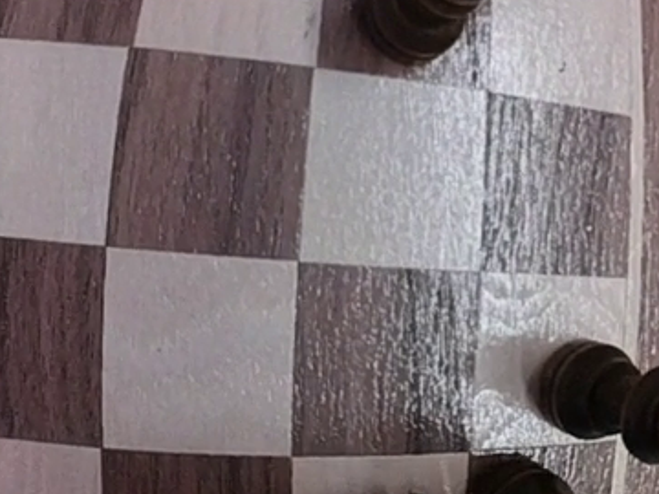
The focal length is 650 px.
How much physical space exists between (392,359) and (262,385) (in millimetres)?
21

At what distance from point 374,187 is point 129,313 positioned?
0.043 m

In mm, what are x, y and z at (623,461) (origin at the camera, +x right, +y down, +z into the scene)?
(54, 42, 108)

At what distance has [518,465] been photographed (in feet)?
0.340

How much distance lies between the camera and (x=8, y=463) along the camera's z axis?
0.090m

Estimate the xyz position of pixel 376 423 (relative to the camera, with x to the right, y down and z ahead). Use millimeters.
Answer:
(7, 28, 100)

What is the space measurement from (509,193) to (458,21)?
3.1cm

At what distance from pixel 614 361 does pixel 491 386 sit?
0.068 ft

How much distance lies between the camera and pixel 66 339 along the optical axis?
93 mm

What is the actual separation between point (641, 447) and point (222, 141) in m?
0.076

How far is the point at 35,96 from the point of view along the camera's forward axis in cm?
9.2

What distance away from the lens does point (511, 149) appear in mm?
105

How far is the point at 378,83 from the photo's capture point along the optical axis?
10.2 cm

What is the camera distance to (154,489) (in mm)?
94

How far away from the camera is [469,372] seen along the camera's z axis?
0.103 m

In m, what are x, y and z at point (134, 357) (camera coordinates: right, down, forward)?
(-0.030, 0.017, 0.094)

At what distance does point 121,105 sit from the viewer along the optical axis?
95 millimetres
